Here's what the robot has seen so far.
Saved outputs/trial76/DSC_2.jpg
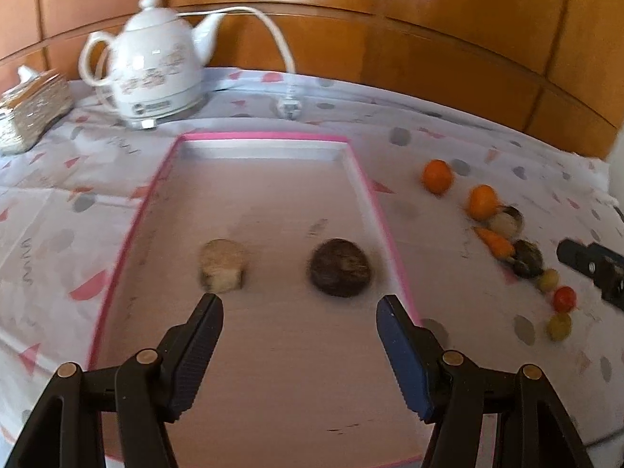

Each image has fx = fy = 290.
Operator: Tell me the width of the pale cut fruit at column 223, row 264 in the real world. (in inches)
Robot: 1.2 in or so.
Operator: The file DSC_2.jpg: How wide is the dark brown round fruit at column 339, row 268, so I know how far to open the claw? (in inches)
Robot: Roughly 1.7 in.
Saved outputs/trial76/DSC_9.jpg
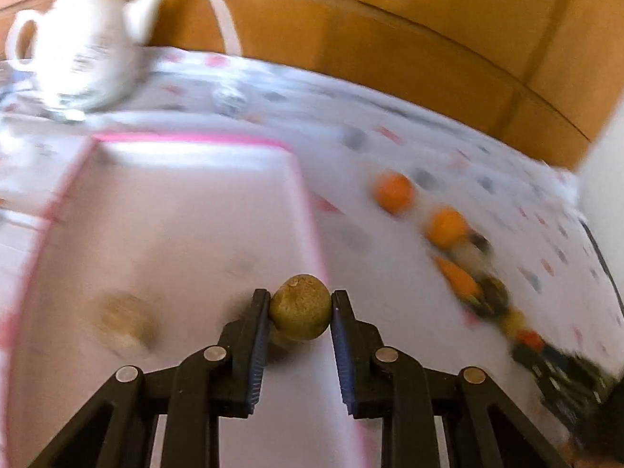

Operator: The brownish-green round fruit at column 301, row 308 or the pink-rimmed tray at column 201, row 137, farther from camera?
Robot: I'd go with the pink-rimmed tray.
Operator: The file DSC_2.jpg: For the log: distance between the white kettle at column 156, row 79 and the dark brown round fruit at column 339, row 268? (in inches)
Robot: Around 13.2 in.
